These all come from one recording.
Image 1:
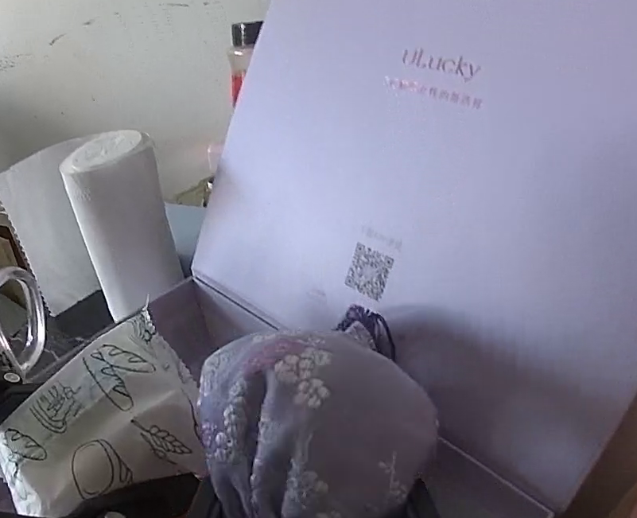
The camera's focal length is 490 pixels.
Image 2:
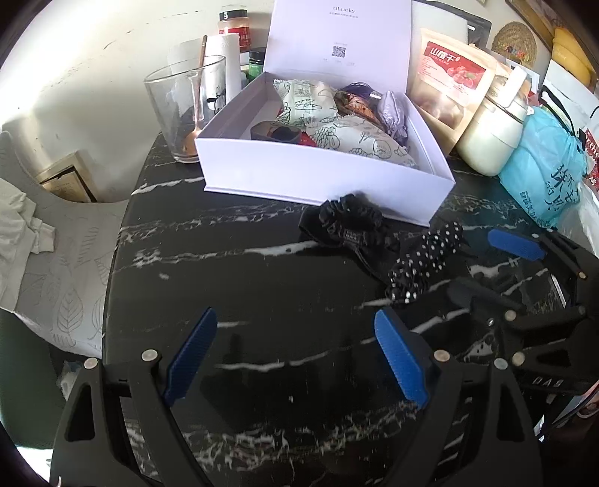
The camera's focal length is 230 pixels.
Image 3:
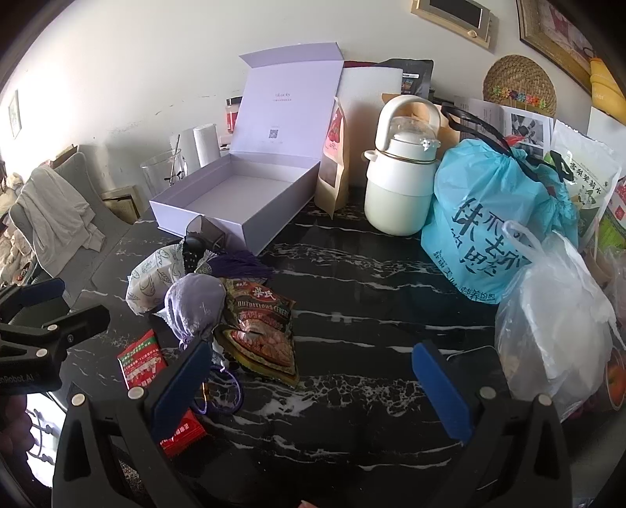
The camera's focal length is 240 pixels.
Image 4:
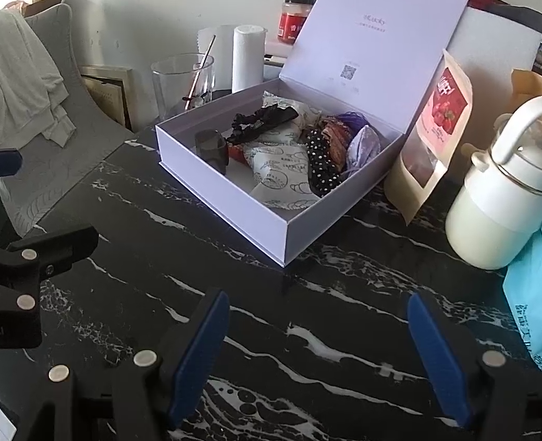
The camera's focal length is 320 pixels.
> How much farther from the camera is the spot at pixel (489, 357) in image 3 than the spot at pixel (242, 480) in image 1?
9.7 cm
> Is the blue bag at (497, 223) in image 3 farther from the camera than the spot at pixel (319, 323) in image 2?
Yep
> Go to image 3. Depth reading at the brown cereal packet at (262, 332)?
Approx. 18.3 cm
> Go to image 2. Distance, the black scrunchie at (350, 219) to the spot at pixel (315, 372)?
Approx. 11.4 cm
